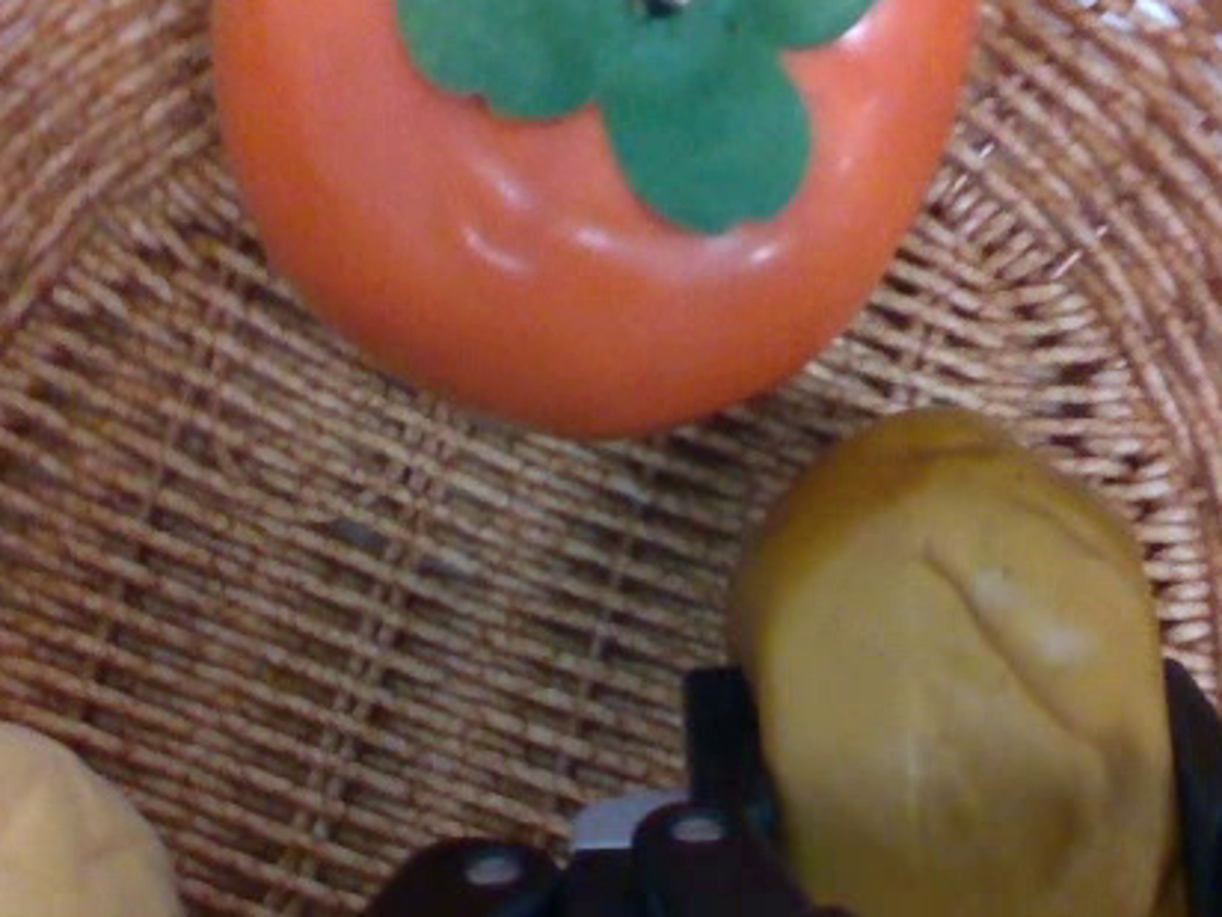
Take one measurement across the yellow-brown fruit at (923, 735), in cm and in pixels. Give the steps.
Actual size ≈ 3.8 cm
Edges: (763, 752), (1167, 710)
Size in pixels = sqrt((1167 - 763)^2 + (752 - 710)^2) = 406 px
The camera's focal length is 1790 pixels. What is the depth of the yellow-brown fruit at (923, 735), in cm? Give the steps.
Distance = focal length * actual size / size in pixels = 1790 * 3.8 / 406 = 16.8 cm
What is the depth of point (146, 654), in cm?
24.1
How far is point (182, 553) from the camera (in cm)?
24.1
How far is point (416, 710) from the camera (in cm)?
23.9
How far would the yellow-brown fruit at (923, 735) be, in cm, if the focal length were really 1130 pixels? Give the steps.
Distance = focal length * actual size / size in pixels = 1130 * 3.8 / 406 = 10.6 cm
